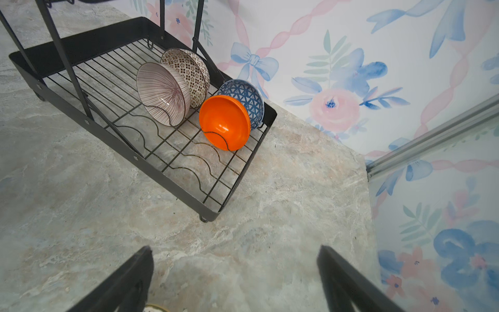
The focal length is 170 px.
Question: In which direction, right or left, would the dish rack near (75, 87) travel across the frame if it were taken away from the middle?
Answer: Left.

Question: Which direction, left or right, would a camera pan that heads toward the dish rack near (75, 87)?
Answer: Left.

